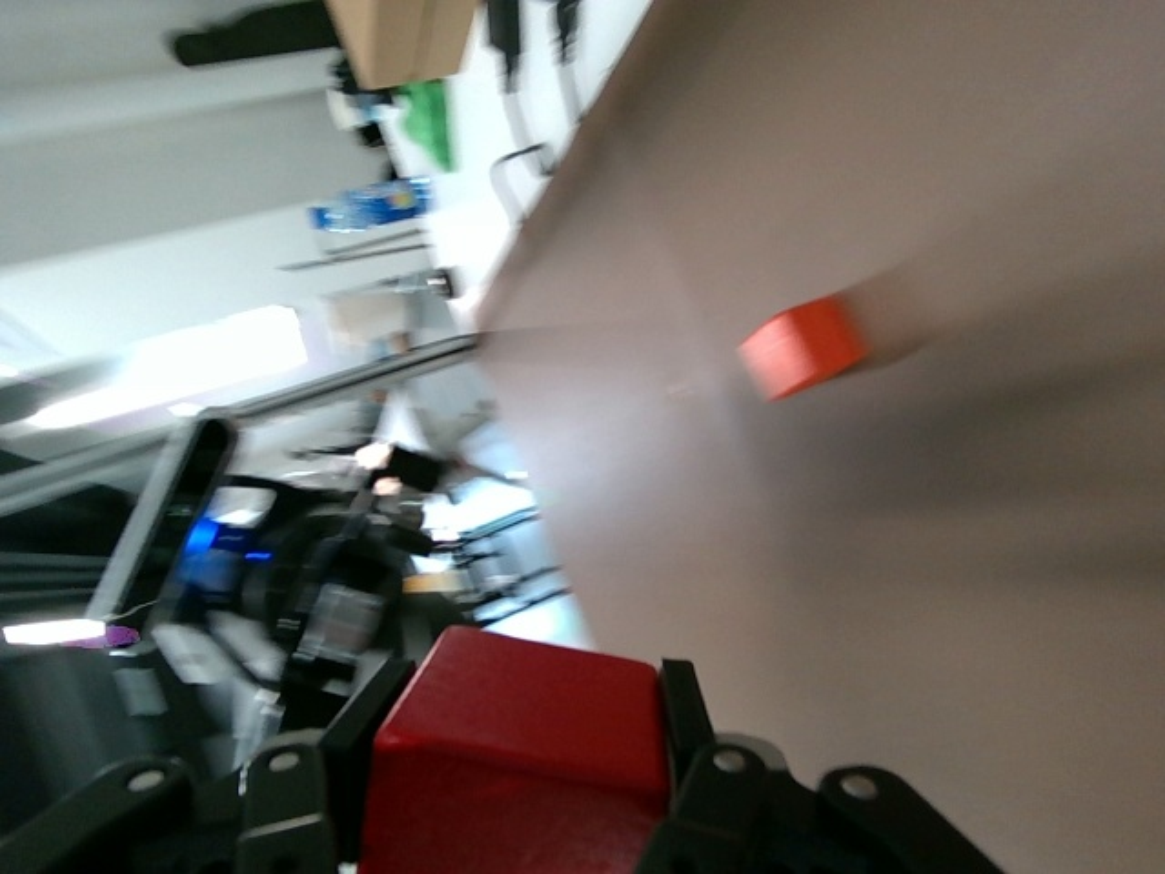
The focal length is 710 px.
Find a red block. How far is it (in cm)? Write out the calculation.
Pixel: (519, 754)
Edge pixels: (374, 751), (665, 751)
Size in pixels = 665 - 374 = 291 px
True size ~ 5.1 cm
Distance = focal length * true size / size in pixels = 710 * 5.1 / 291 = 12.4 cm
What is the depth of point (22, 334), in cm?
255.4
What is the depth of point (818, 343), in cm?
47.3
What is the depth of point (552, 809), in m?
0.118
